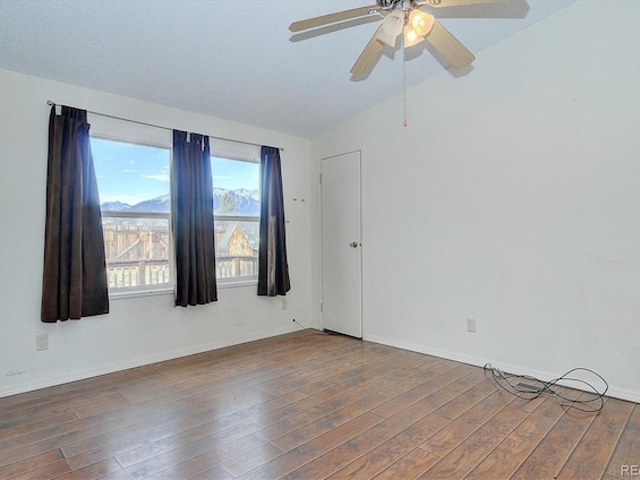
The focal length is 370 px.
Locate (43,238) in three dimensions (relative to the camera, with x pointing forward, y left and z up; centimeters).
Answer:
(299, 215, 1)

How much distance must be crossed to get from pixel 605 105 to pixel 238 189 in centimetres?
343

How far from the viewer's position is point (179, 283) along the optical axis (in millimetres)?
3608

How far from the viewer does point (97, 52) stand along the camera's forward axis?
2757 mm

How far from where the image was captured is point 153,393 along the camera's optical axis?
2851 millimetres

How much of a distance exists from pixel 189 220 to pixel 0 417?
1950 mm

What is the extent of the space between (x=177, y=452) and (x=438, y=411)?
1.62m

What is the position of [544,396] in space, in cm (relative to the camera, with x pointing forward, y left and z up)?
(265, -162, -113)

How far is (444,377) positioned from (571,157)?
2.00m

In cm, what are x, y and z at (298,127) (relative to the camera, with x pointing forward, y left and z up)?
(448, 25, 134)

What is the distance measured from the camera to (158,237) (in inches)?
143

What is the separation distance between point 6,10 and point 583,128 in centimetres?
392

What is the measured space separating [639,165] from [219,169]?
3.69m

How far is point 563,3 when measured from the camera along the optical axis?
108 inches

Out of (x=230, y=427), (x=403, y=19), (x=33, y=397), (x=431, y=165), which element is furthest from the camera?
(x=431, y=165)

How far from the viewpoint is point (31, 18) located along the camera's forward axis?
7.83 feet

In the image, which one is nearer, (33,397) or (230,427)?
(230,427)

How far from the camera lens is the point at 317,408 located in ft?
8.39

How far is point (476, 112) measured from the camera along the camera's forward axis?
10.9ft

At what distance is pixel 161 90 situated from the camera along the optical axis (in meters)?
3.34

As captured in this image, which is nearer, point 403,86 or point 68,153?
point 68,153

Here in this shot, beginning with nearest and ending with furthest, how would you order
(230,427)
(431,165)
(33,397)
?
(230,427) < (33,397) < (431,165)
